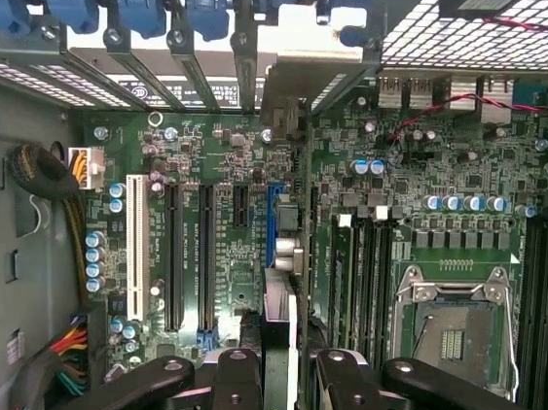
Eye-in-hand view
Query: How far do you reckon the gpu at column 279, row 310 is from the motherboard at column 244, row 204 (meters)? No need to be exact.
Result: 0.10
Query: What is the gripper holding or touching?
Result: A card seen edge-on
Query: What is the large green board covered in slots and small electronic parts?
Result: A motherboard
Query: Depth of the motherboard at column 244, row 204 from the viewer (meters)? No need to be exact.
Result: 0.23
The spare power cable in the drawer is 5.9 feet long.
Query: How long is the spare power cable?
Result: 5.9 feet
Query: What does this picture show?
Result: It shows the inside of an open computer case with a green motherboard, and a black gripper reaching in from the bottom edge.
Query: What's the distance to the gpu at column 279, row 310 from the camera position (meters)? No need to be exact.
Result: 0.13
